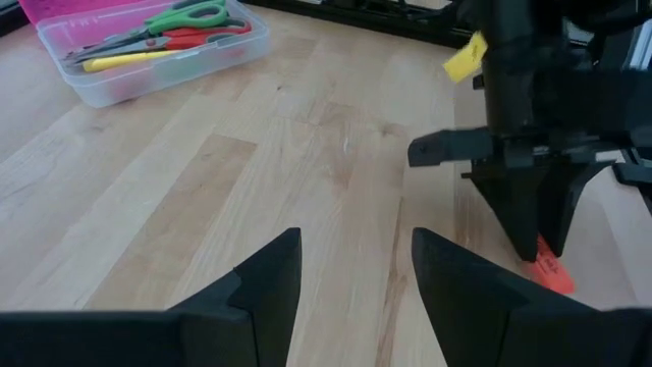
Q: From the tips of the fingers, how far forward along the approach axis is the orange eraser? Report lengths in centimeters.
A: roughly 11cm
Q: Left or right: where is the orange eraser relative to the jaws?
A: right
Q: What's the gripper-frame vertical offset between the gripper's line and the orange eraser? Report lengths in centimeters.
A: 8cm down
